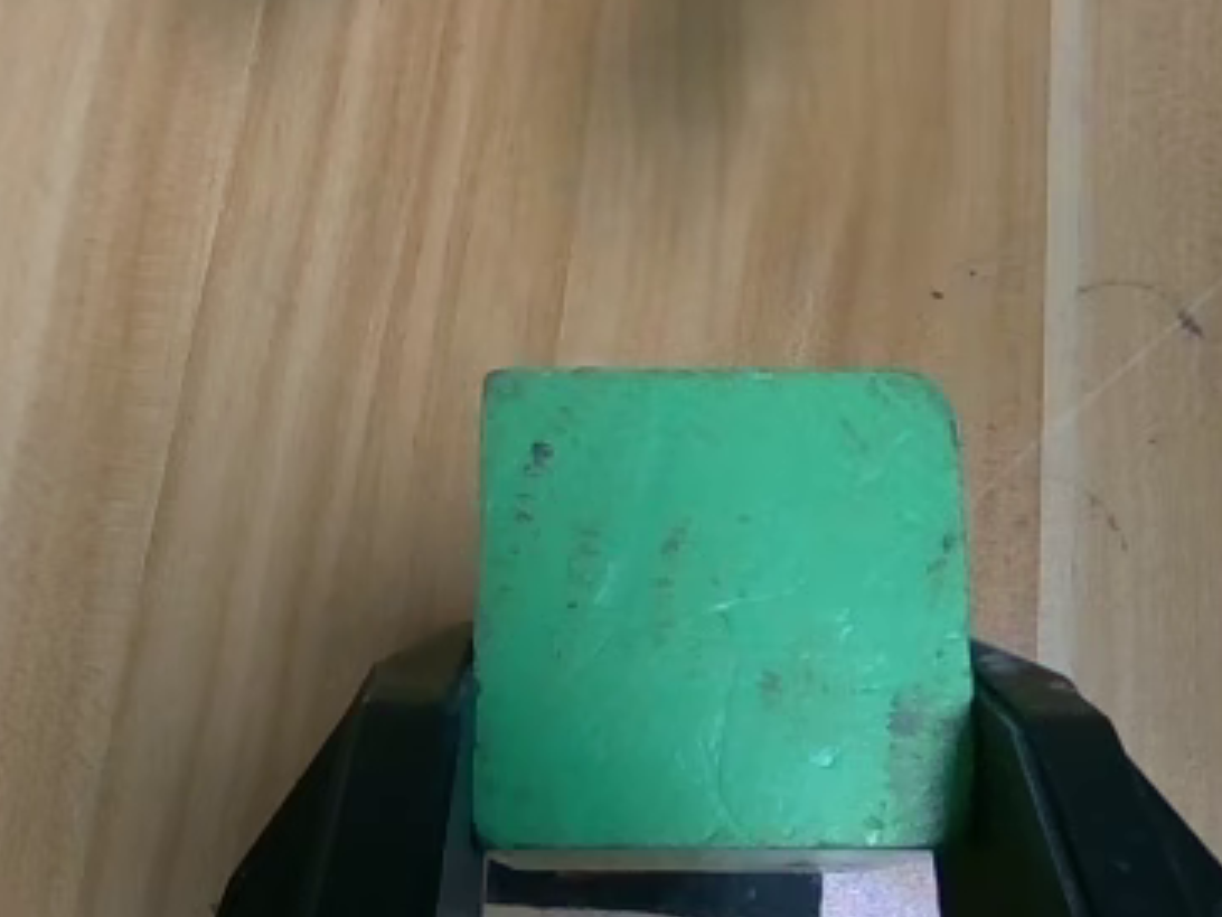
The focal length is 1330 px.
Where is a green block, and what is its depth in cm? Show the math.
Pixel: (723, 656)
Edges: (478, 609), (965, 614)
Size in pixels = √((965 − 478)² + (614 − 609)²) = 487 px
Physical size ≈ 3.9 cm
Depth = focal length × physical size / size in pixels = 1330 × 3.9 / 487 = 10.7 cm
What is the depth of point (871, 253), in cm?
22.8
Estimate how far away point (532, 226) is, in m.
0.225
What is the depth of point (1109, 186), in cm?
23.5
